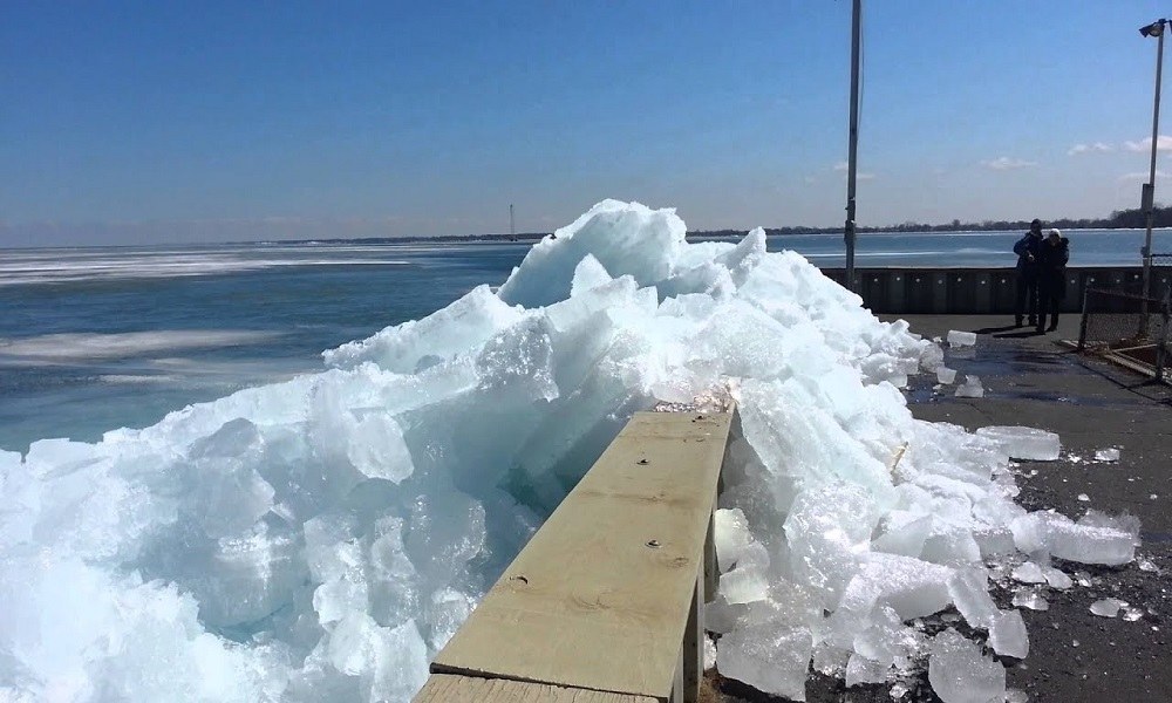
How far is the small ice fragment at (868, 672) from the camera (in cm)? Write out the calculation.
Opposite edges: (845, 670), (889, 669)
Physical span ≈ 17.7 cm
Span in the image = √((889 - 845)² + (670 - 669)²) = 44 px
Focal length ≈ 820 px
Depth = focal length · physical span / span in the image = 820 · 17.7 / 44 = 329.9 cm
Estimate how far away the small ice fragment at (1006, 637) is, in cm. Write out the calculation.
Opposite edges: (1013, 609), (1013, 658)
Physical span ≈ 20.8 cm
Span in the image = 658 - 609 = 49 px
Depth = focal length · physical span / span in the image = 820 · 20.8 / 49 = 348.1 cm
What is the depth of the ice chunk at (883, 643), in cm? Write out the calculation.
Opposite edges: (861, 621), (918, 659)
Physical span ≈ 28.9 cm
Span in the image = √((918 - 861)² + (659 - 621)²) = 69 px
Depth = focal length · physical span / span in the image = 820 · 28.9 / 69 = 343.4 cm
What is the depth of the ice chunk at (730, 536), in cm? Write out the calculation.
Opposite edges: (721, 508), (730, 569)
Physical span ≈ 30.9 cm
Span in the image = √((730 - 721)² + (569 - 508)²) = 62 px
Depth = focal length · physical span / span in the image = 820 · 30.9 / 62 = 408.7 cm
